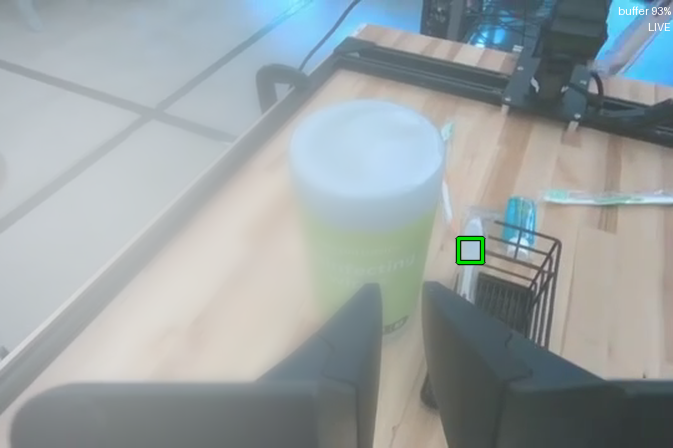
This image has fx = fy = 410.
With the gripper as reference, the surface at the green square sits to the right.
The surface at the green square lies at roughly 26 cm from the camera.
